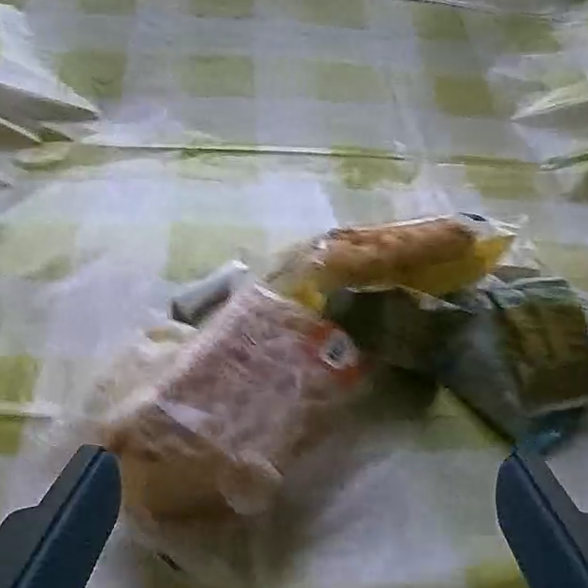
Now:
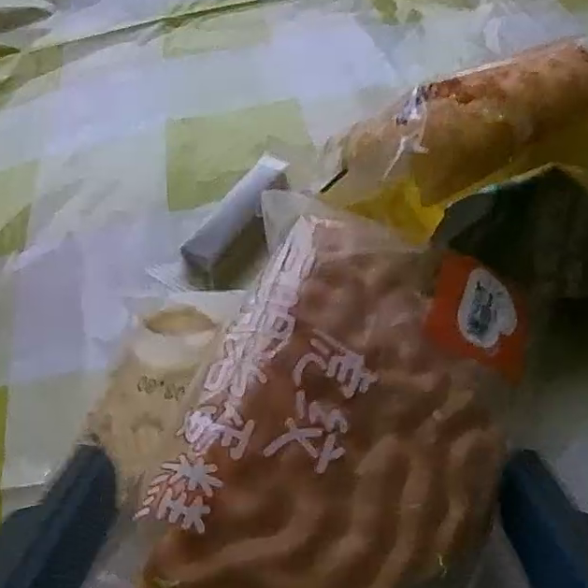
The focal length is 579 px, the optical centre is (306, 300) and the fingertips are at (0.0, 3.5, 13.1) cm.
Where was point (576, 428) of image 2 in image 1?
[397, 446]
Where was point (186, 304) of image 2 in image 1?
[173, 327]
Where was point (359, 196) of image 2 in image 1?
[285, 286]
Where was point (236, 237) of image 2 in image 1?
[208, 302]
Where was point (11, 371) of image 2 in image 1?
[43, 349]
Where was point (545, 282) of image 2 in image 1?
[387, 354]
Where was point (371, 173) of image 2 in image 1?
[293, 273]
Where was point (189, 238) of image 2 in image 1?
[177, 295]
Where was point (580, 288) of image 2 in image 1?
[409, 362]
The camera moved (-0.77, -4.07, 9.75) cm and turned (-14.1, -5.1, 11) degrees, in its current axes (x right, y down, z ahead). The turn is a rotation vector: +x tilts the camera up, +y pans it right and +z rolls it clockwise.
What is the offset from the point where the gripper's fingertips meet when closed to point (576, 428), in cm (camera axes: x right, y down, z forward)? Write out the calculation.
Same point in image 1: (397, 446)
Lens distortion: large, but it mostly cancels out here
With the camera's turn undone = (397, 446) rotated by (14.1, 5.1, -11) degrees = (460, 278)
Shift in y = 278 − 428 = -150 px
Pixels from centre = 278 − 300 = -22 px
Depth = (focal length × move down − pixels from centre × move ahead) / shift = (579 × (-4.07) − (-22) × 9.75) / (-150) = (-2356.53 − (-214.5)) / (-150) = -2142.03 / (-150) = 14.3 cm
Right of the camera ≈ 7.4 cm
Down from the camera ≈ 3.5 cm
From the fingertips = (right, down, depth) − fingertips = (7.4, 3.5, 14.3) − (0.0, 3.5, 13.1) = (7.4, 0.0, 1.2) cm
Between the fingers? no
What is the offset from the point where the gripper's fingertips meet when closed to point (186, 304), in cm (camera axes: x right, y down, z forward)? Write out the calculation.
Same point in image 1: (173, 327)
Lens distortion: small
With the camera's turn undone = (173, 327) rotated by (14.1, 5.1, -11) degrees = (219, 205)
Shift in y = 205 − 304 = -99 px
Pixels from centre = 205 − 300 = -95 px
Depth = (focal length × move down − pixels from centre × move ahead) / shift = (579 × (-4.07) − (-95) × 9.75) / (-99) = (-2356.53 − (-926.25)) / (-99) = -1430.28 / (-99) = 14.4 cm
Right of the camera = (x − centre x) × depth / focal length = (186 − 306) × 14.4 / 579 = -3.0 cm
Down from the camera = (y − centre y) × depth / focal length = (304 − 300) × 14.4 / 579 = 0.1 cm
From the fingertips = (right, down, depth) − fingertips = (-3.0, 0.1, 14.4) − (0.0, 3.5, 13.1) = (-3.0, -3.4, 1.3) cm
Between the fingers? no
